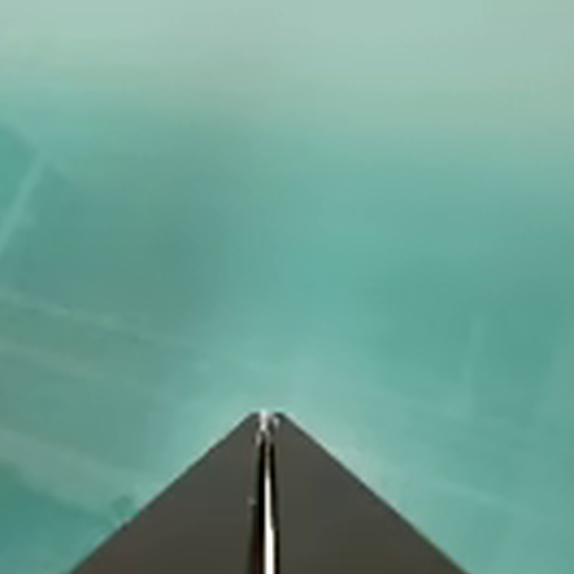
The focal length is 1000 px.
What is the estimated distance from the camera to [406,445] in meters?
0.48

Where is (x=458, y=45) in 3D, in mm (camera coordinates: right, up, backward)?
(94, 133, -558)

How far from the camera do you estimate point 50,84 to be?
62.4 cm

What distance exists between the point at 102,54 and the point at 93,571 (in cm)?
55.2

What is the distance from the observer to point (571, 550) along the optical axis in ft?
1.44

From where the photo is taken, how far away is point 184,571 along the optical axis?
110mm

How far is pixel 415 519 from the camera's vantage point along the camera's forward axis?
18.11 inches

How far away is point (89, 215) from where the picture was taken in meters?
0.57

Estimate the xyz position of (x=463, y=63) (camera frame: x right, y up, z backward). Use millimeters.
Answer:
(95, 122, -552)

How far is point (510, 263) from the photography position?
49.9 centimetres

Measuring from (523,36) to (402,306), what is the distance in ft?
0.55

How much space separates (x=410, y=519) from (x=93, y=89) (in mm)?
327

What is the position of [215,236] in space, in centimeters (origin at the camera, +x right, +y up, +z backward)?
(-4.0, 2.8, -54.9)

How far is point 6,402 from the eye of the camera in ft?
1.80

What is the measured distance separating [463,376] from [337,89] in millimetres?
186

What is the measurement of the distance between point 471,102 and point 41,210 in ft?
0.83

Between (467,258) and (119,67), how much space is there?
10.00 inches

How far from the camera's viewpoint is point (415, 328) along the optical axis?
19.61 inches
